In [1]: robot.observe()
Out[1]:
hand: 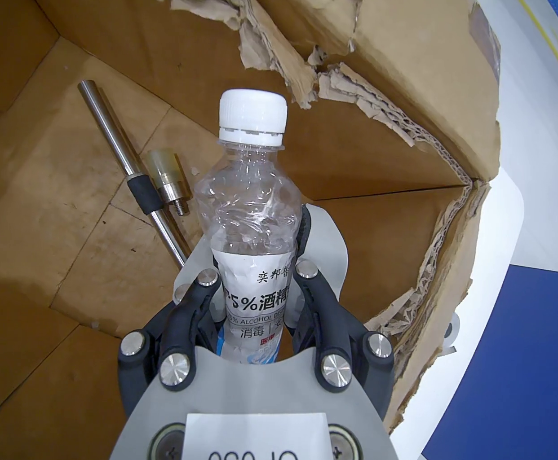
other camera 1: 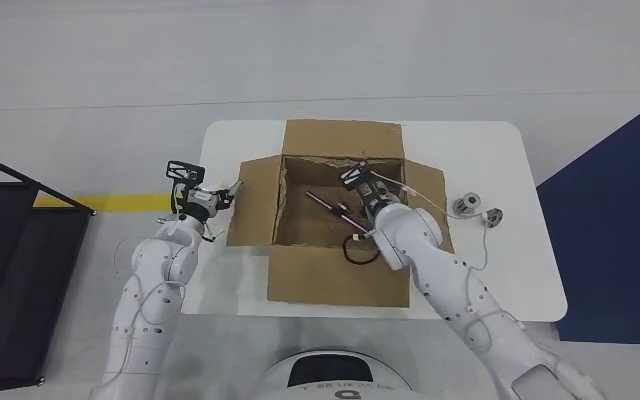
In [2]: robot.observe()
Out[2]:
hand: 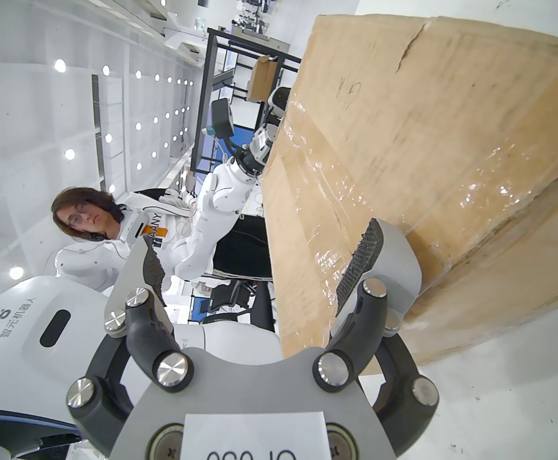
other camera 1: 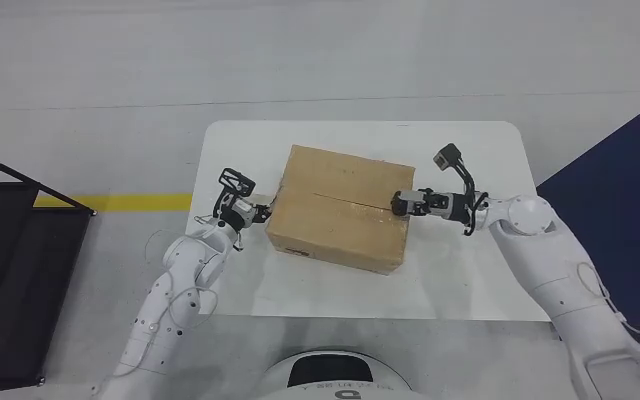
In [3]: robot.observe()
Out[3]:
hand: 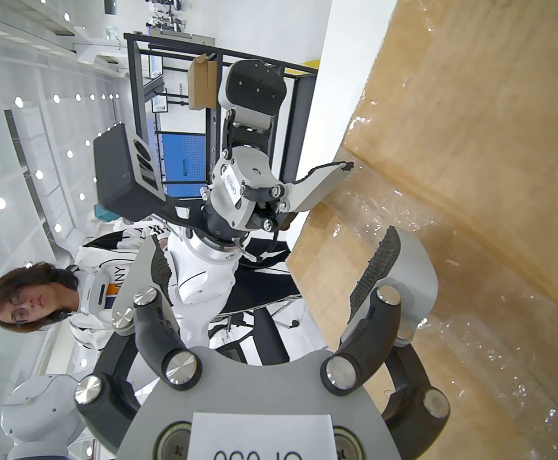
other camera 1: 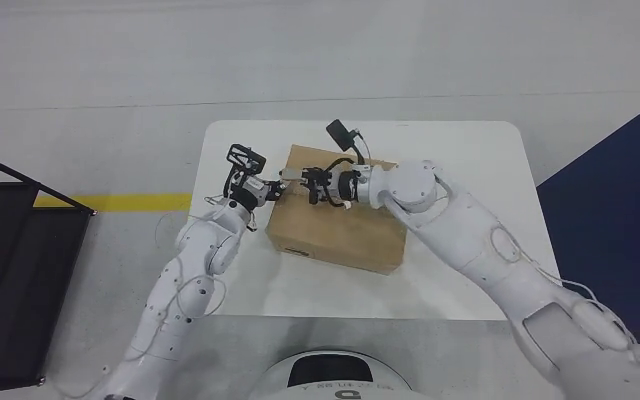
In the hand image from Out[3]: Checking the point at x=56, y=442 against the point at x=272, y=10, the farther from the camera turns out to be the point at x=272, y=10.
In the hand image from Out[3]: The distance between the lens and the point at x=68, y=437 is 33.2 cm.
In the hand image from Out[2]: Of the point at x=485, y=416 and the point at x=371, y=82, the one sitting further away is the point at x=485, y=416.
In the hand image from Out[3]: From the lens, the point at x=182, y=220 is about 20.9 cm away.
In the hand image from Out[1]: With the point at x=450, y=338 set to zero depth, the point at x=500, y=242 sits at 12.6 cm.
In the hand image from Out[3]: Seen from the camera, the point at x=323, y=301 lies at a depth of 20.2 cm.
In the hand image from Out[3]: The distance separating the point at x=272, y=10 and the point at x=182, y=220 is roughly 255.8 cm.
